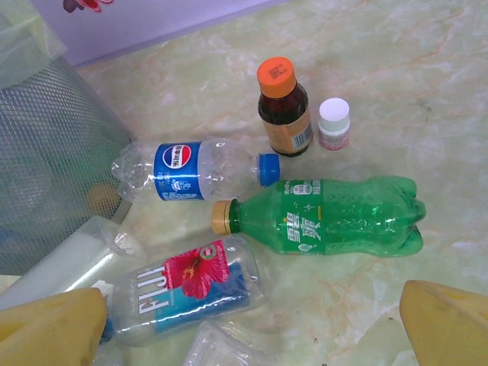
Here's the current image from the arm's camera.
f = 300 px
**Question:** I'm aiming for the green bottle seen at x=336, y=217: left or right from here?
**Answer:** From what I can see, right.

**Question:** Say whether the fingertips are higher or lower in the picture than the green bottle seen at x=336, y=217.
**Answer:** The fingertips are lower in the picture.

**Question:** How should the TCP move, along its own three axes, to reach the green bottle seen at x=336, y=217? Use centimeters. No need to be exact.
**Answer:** The TCP reaches the green bottle seen at x=336, y=217 after a tool-frame translation of 6 centimeters to the right, 4 centimeters down and 11 centimeters forward.

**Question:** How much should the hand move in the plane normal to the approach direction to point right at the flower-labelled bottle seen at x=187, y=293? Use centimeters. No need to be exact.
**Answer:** It's 5 centimeters to the left and 9 centimeters down.

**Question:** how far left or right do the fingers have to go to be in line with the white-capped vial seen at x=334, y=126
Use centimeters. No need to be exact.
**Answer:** My estimate is 8 centimeters to the right.

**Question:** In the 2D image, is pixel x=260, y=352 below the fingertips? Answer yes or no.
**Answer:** Yes.

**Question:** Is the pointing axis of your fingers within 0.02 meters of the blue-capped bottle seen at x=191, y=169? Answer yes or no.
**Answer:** No.

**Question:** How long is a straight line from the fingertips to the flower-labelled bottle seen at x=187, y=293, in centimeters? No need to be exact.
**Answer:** My estimate: 14 centimeters.

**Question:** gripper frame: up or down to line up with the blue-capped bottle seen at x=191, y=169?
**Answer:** In gripper coordinates, the vertical direction toward the blue-capped bottle seen at x=191, y=169 is down.

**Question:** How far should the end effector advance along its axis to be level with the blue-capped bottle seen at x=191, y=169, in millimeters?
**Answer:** 174 millimeters.

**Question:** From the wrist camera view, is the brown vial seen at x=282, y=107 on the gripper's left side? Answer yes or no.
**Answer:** No.

